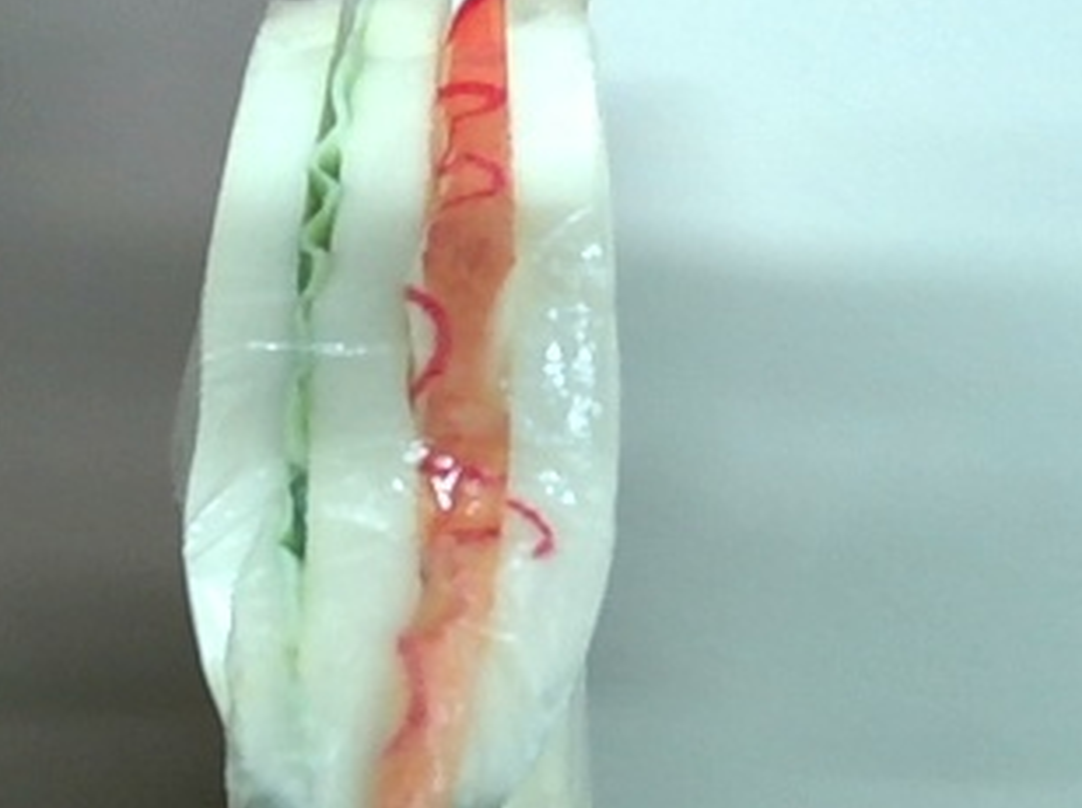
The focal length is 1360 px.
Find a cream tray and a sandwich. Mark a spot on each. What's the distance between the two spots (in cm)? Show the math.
Cream tray: at (1041, 299), depth ≈ 30.1 cm
Sandwich: at (411, 470), depth ≈ 14.7 cm
Difference across the image ≈ 13.4 cm
Depth difference = 30.1 - 14.7 = 15.4 cm
Distance = √(difference across the image² + depth difference²) = √(13.4² + 15.4²) = 20.4 cm
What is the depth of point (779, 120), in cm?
28.9
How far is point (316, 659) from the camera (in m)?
0.138
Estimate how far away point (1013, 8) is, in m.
0.284
